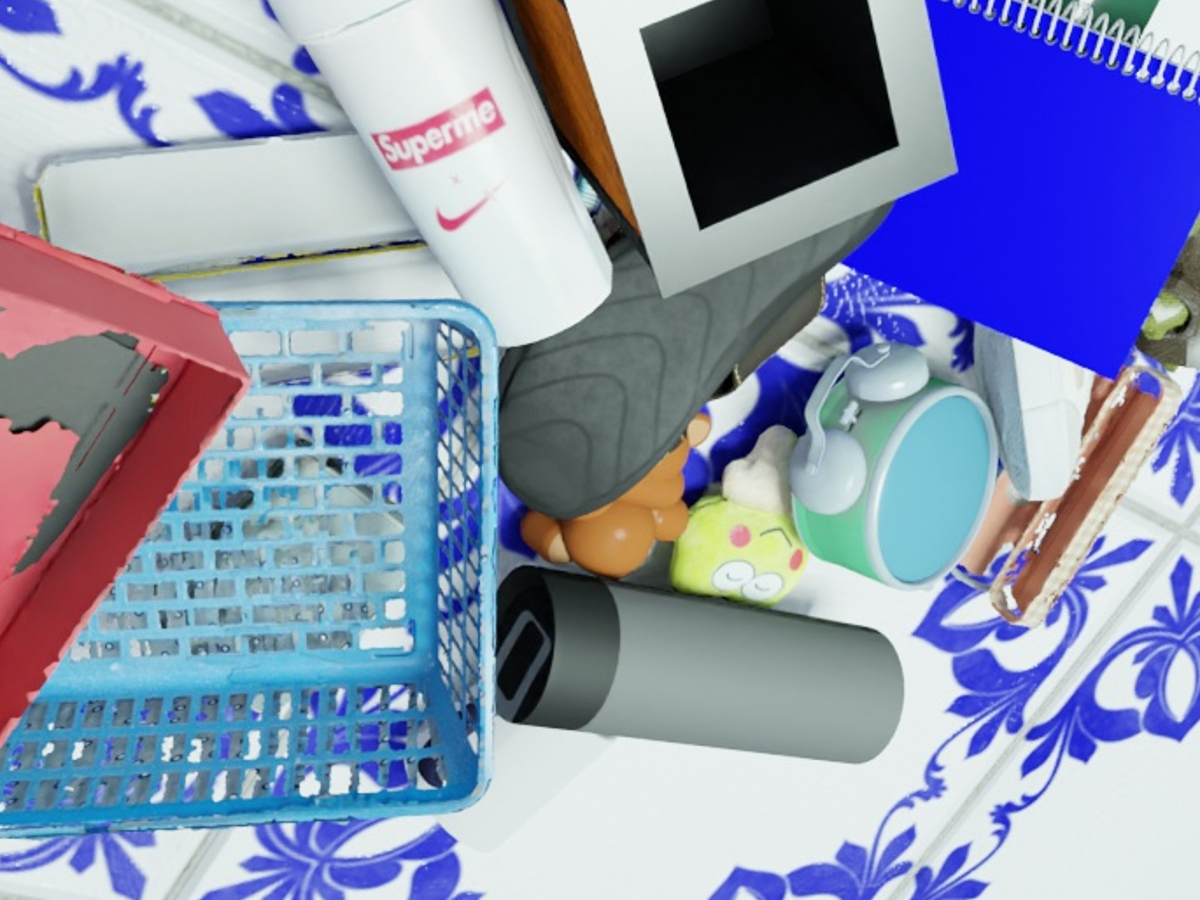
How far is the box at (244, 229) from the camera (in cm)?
77.3
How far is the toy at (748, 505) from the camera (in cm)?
94.0
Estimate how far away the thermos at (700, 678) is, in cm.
90.4
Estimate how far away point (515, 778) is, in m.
0.876
